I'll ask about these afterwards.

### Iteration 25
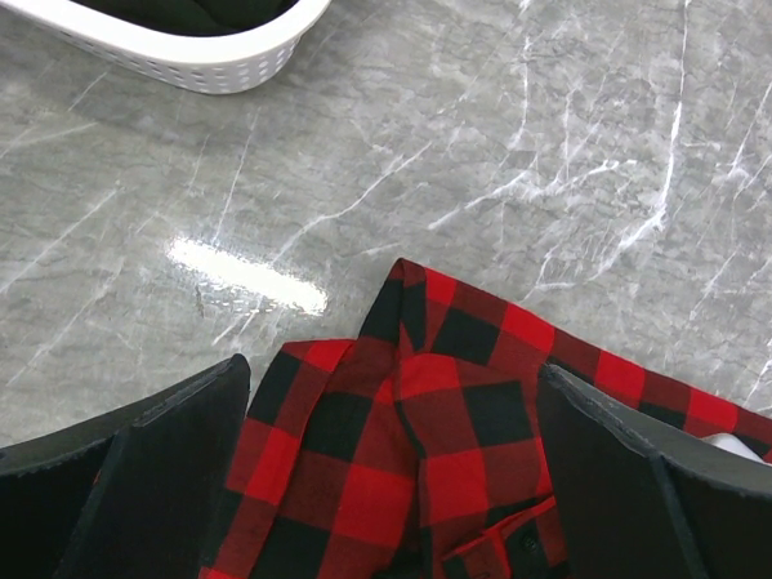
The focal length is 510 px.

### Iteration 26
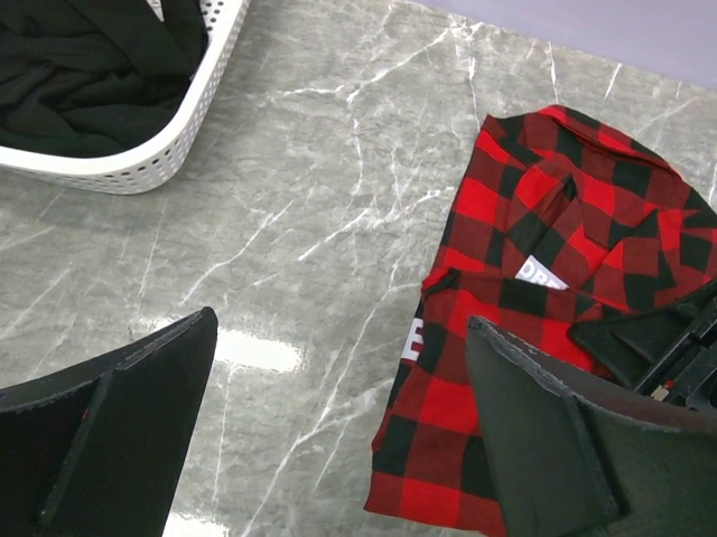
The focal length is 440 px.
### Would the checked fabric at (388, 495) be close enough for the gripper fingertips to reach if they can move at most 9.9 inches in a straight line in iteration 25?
yep

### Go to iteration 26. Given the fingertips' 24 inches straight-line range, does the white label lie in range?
yep

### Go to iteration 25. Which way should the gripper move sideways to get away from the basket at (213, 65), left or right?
right

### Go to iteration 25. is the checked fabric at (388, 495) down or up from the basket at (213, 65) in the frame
down

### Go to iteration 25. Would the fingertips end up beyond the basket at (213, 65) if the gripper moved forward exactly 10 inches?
yep

